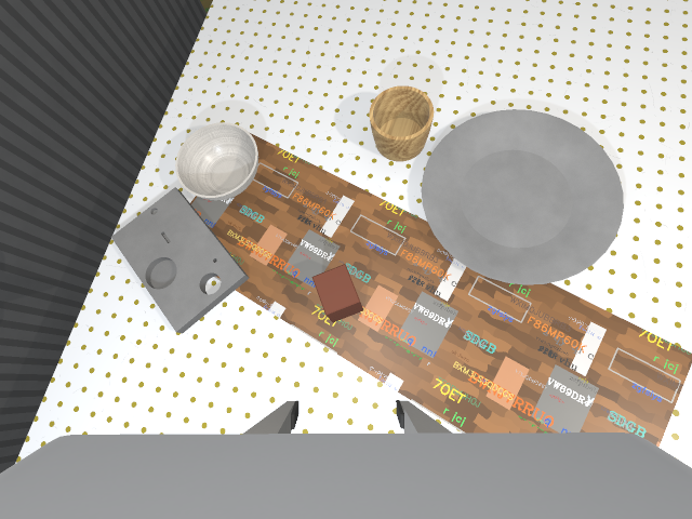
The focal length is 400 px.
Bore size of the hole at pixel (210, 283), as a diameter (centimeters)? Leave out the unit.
2.9
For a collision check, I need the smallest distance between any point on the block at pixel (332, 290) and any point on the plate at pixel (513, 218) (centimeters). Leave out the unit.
11.6
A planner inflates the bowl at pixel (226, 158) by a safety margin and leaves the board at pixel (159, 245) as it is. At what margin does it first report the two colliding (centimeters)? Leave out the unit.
1.9
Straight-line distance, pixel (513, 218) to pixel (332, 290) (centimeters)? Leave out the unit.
25.1
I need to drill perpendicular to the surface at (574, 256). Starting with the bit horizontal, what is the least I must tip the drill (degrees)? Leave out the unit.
70
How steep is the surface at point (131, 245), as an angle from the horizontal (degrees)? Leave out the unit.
0
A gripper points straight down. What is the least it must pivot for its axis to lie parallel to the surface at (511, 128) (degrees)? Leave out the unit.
70
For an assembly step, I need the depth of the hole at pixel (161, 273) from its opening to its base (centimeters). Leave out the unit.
1.2
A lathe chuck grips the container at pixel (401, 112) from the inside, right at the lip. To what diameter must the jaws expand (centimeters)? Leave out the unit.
7.2
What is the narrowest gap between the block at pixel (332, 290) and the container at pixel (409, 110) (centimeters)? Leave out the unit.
17.0
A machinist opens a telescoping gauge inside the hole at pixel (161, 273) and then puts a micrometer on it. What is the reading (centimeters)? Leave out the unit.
4.4
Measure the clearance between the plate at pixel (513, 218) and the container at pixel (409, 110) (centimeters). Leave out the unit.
1.5
